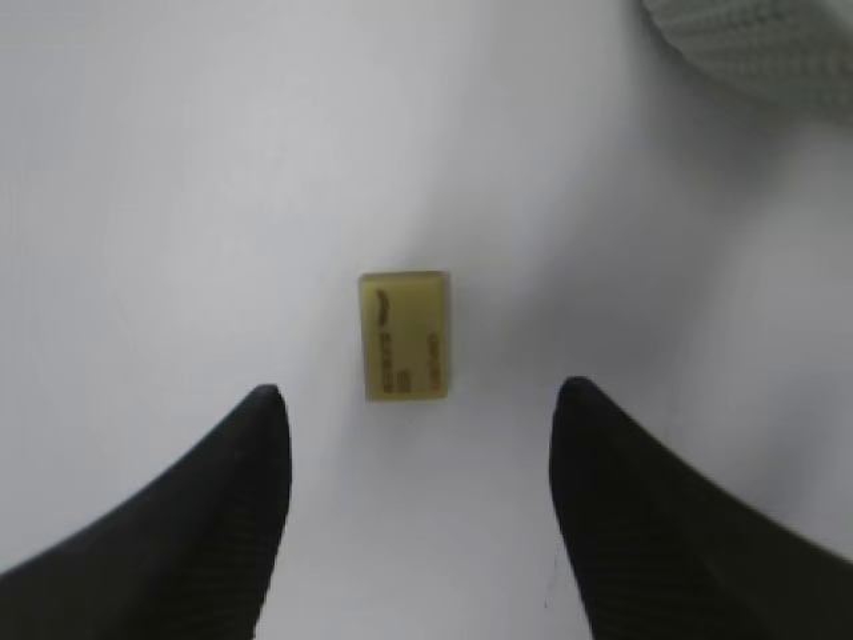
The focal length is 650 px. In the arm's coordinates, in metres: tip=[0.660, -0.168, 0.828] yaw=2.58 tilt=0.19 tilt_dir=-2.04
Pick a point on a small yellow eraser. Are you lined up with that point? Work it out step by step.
Small yellow eraser: at (404, 310)
Where the gripper would land: (423, 360)
Offset right in the picture ≈ -0.005 m
Offset up in the picture ≈ 0.013 m
Picture right, in the arm's axes = (cos(yaw), sin(yaw)) = (cos(2.58), sin(2.58)) = (-0.846, 0.533)
Picture up, in the arm's axes = (-sin(yaw), cos(yaw)) = (-0.533, -0.846)
Move = offset right × picture right + offset up × picture up = -0.005 × (-0.846, 0.533) + 0.013 × (-0.533, -0.846) = (-0.003, -0.014) m
Goal = tip + move = (0.660, -0.168) + (-0.003, -0.014) = (0.657, -0.182) m
Length of the move = √((-0.003)² + (-0.014)²) = 0.014 m
Lined up (within 0.02 m)? 0.014 < 0.02, so yes
